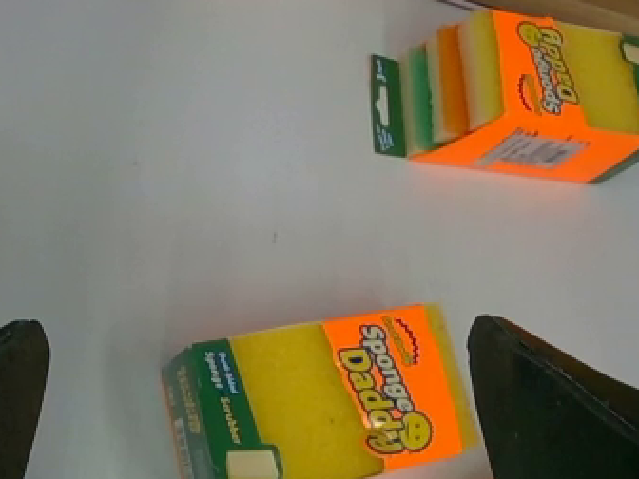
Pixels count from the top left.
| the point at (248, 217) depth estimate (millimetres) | 408 |
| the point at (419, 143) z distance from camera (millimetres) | 449 |
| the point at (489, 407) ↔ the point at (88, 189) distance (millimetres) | 290 |
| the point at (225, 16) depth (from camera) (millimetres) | 445 |
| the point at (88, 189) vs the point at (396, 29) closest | point at (88, 189) |
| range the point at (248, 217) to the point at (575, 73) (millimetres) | 205 |
